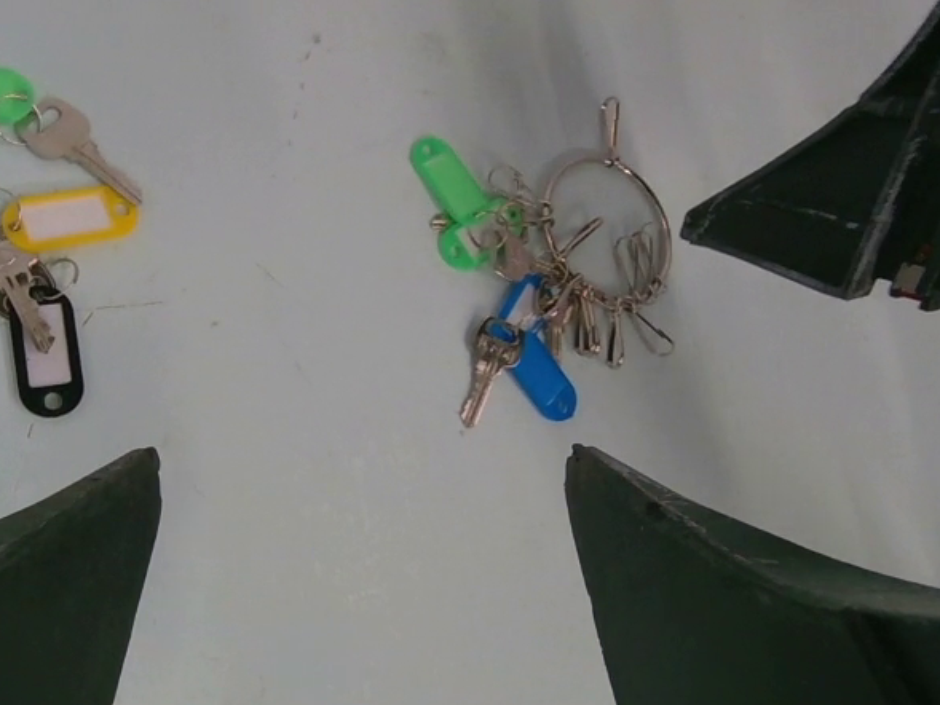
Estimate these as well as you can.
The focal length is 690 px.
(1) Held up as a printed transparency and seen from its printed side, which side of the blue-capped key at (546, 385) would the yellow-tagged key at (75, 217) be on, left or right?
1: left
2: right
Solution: 1
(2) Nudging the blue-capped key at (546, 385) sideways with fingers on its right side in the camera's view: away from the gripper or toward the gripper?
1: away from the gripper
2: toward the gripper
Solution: 2
